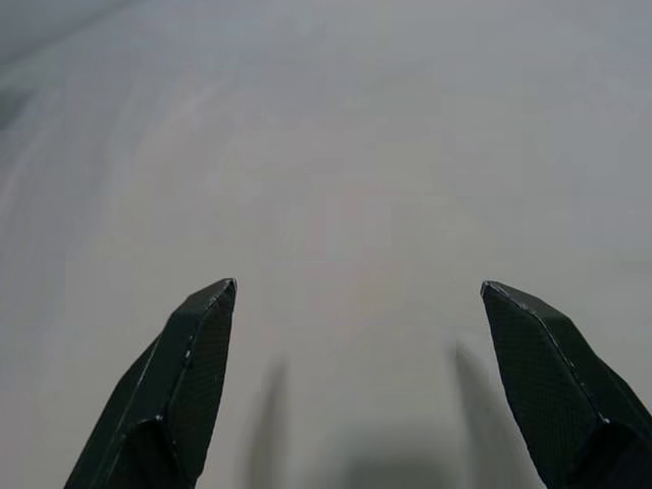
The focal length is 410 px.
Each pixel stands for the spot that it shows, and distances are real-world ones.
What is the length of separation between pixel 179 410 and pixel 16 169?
0.461m

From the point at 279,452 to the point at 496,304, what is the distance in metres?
0.093

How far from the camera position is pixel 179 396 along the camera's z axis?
0.069 m

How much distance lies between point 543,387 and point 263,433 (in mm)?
107

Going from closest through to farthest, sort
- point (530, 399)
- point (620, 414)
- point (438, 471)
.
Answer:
point (620, 414) → point (530, 399) → point (438, 471)

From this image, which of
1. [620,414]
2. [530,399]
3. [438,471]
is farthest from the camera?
[438,471]

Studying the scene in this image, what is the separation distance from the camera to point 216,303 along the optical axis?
0.299 ft

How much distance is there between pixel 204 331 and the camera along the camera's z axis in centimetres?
8.2

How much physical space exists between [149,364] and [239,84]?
0.330 m

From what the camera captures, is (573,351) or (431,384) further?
(431,384)

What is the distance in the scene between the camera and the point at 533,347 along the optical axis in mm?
80

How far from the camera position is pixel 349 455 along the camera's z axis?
137 millimetres

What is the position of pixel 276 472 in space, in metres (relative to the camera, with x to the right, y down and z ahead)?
(-0.017, 0.081, 0.142)

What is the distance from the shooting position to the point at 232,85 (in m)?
0.362

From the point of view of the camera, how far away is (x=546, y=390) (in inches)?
3.07

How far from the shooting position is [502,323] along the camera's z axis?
3.90 inches

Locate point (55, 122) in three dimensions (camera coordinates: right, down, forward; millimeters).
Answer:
(-307, -133, 468)

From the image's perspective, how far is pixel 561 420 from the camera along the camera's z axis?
0.242 ft

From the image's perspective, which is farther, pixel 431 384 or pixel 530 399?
pixel 431 384

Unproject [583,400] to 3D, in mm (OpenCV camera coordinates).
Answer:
(41, 26, 65)

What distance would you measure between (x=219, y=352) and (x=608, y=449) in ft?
0.238

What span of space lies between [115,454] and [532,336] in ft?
0.248
